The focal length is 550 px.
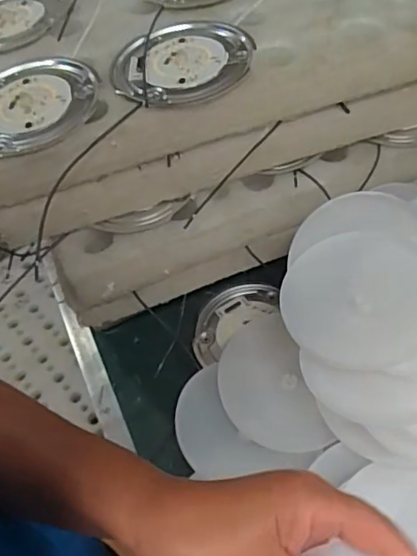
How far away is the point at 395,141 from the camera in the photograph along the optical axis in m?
0.449

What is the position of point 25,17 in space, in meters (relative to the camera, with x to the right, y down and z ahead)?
(-0.158, -0.225, 0.477)

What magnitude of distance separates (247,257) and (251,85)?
147 mm

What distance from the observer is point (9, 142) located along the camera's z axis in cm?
37.5

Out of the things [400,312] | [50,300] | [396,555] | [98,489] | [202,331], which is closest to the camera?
[396,555]

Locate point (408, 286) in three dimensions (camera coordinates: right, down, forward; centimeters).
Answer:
(13.7, 0.6, 36.9)

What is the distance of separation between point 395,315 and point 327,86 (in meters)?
0.172

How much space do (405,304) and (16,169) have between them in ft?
0.919

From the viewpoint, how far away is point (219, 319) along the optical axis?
50.4 cm

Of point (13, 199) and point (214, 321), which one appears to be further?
point (214, 321)

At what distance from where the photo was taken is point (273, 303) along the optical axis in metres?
0.513

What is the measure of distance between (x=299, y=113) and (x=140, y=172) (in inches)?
4.96

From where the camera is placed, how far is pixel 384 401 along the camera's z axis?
34.3cm

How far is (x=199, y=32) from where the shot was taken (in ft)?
1.380

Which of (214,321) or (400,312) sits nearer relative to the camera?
(400,312)

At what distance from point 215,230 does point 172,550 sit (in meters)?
0.244

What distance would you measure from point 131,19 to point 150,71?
0.085 metres

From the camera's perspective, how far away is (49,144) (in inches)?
14.41

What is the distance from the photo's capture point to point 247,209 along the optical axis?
0.424 meters

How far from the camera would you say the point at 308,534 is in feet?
0.758

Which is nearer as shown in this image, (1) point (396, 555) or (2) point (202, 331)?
(1) point (396, 555)

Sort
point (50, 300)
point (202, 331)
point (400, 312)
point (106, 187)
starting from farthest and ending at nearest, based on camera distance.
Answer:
point (50, 300)
point (202, 331)
point (106, 187)
point (400, 312)

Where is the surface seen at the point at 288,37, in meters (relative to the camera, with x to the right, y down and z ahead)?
(0.062, -0.184, 0.413)
